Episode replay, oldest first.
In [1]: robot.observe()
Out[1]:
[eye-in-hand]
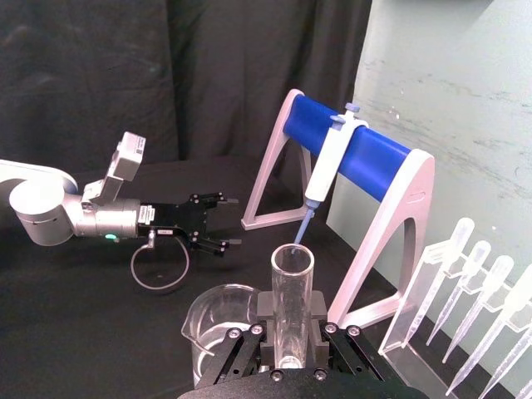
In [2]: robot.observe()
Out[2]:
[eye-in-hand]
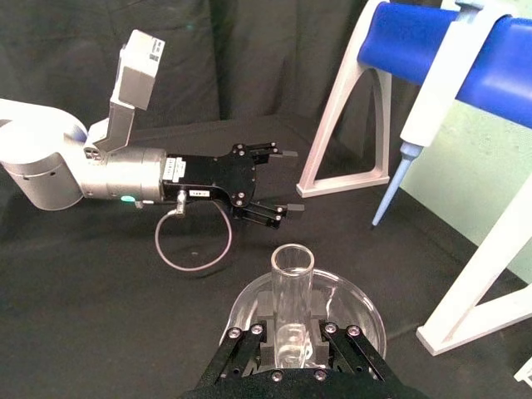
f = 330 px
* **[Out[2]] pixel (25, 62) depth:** 594 millimetres
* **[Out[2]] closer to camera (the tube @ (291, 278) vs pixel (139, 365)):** the tube @ (291, 278)
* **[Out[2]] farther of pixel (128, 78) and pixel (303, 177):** pixel (303, 177)
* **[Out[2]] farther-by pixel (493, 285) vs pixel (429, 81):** 105 millimetres
